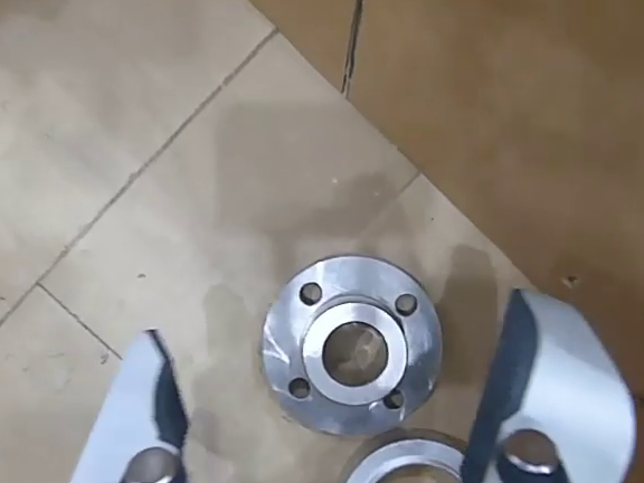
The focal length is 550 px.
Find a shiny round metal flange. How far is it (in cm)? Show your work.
Location: (351, 346)
Opposite edges: (261, 340), (440, 349)
Size in pixels = sqrt((440 - 261)^2 + (349 - 340)^2) = 179 px
Physical size ≈ 5.8 cm
Depth = focal length * physical size / size in pixels = 550 * 5.8 / 179 = 17.8 cm
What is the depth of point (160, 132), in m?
0.172
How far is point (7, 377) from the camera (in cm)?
17.7
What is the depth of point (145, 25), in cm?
16.9
